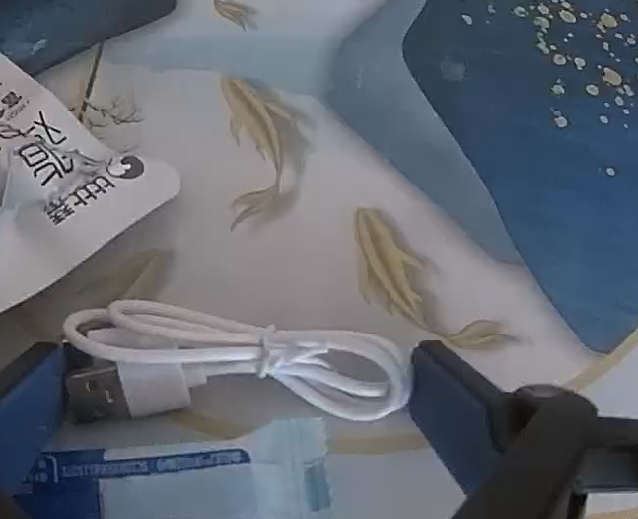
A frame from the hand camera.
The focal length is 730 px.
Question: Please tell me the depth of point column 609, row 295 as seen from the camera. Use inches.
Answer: 7.3 inches.

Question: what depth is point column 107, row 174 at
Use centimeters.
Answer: 17.7 centimeters.

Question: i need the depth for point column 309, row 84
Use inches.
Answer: 8.3 inches.

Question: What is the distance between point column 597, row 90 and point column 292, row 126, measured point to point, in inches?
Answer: 4.0 inches.

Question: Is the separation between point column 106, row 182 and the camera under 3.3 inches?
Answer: No.

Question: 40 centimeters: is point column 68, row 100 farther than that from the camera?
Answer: No.

